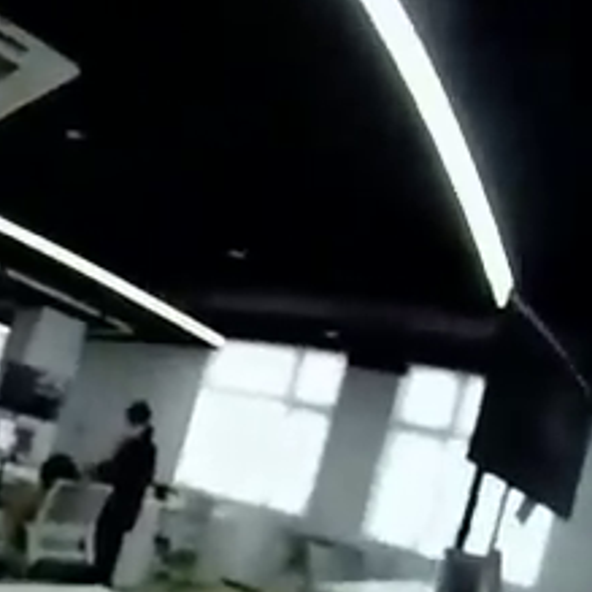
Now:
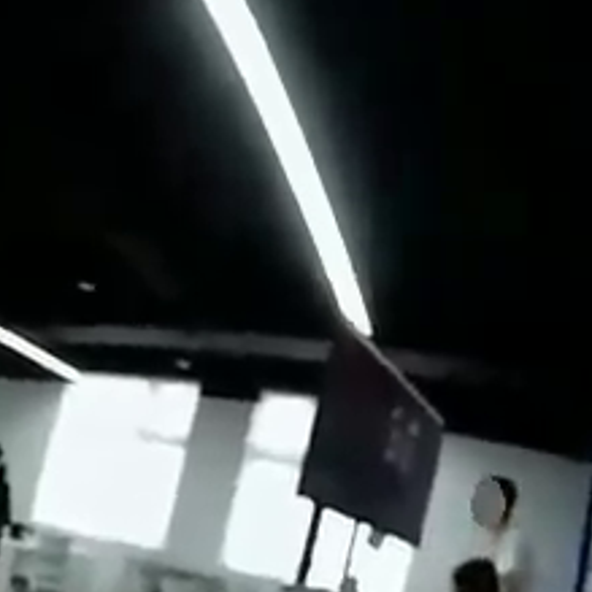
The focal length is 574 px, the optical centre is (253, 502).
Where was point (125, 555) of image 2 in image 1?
[268, 520]
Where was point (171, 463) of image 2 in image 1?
[316, 431]
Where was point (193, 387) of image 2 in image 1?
[339, 358]
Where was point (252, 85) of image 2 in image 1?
[401, 59]
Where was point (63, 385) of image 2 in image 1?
[209, 351]
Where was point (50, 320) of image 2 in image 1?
[197, 287]
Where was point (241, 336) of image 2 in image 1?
[390, 307]
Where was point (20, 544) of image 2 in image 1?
[164, 505]
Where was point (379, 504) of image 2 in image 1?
[537, 474]
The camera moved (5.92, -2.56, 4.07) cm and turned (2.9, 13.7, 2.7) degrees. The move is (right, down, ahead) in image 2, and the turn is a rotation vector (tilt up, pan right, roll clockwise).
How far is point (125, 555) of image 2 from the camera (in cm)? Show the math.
In image 1: (268, 520)
Lens distortion: small
Corrected for the turn = (268, 520) rotated by (-2.9, -13.7, -2.7) degrees = (130, 553)
Disparity in x = 130 - 125 = 5 px, too small to triangulate
Estimated depth ≈ 497.6 cm
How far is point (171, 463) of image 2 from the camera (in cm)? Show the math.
In image 1: (316, 431)
Lens distortion: small
Corrected for the turn = (316, 431) rotated by (-2.9, -13.7, -2.7) degrees = (175, 461)
Disparity in x = 175 - 171 = 4 px, too small to triangulate
Estimated depth ≈ 511.0 cm
